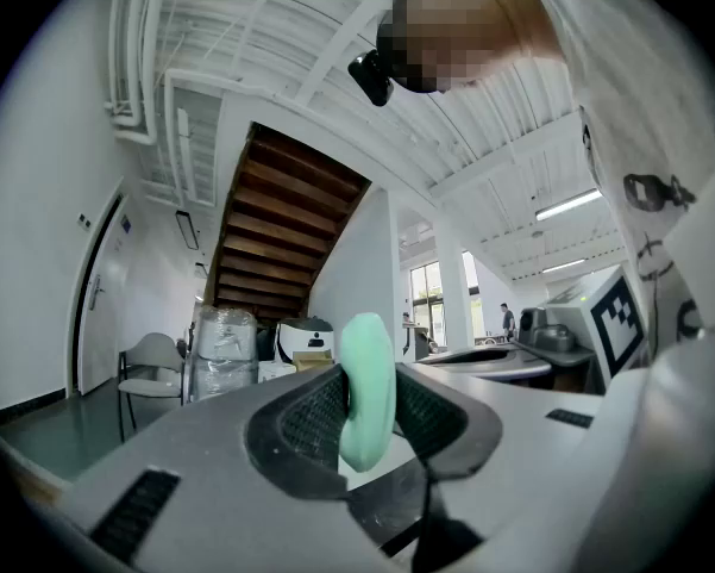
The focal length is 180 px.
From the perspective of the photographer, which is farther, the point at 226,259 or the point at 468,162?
the point at 226,259

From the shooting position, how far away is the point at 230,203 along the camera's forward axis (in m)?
1.488

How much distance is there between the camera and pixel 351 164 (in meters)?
1.438

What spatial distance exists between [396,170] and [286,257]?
63.30 inches

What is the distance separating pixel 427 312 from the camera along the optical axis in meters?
4.567

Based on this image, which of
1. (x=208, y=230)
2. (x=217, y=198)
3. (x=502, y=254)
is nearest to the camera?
(x=217, y=198)

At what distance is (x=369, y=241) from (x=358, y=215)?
1.523ft

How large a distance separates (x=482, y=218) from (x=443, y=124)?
1.730 m

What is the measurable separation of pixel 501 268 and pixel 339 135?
15.767 ft

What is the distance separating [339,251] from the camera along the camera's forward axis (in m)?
2.201

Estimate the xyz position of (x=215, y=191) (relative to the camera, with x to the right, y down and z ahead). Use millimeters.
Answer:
(-1685, -1100, 1659)

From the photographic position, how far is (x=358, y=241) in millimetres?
1944

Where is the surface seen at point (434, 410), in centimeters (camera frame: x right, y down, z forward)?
(3.5, 5.7, 6.9)

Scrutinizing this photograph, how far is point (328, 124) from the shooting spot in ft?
3.531

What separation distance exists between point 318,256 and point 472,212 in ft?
7.692

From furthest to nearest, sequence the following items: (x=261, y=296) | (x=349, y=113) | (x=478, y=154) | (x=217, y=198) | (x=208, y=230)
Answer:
(x=208, y=230)
(x=261, y=296)
(x=217, y=198)
(x=478, y=154)
(x=349, y=113)

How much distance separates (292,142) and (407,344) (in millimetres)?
2271

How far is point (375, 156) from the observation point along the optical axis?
1358 mm

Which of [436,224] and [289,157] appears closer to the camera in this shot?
[289,157]

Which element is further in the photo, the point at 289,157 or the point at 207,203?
the point at 207,203

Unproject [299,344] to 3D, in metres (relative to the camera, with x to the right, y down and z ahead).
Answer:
(-0.538, 0.539, 1.586)

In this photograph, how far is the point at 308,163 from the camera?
146.9 centimetres

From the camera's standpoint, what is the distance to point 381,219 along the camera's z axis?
1738mm
